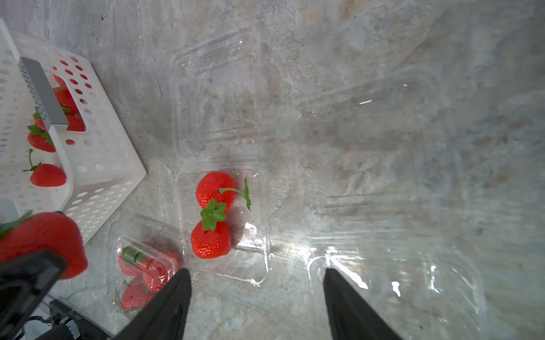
### Is the white basket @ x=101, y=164 left or right of the robot hand?
left

### How far are the gripper fingertips from the container @ x=216, y=82? Answer in cm. Just the number.
18.0

### How far ahead of your fingertips is the white basket, counting only the way the gripper faces? Answer in cm. Just the number.
12.6

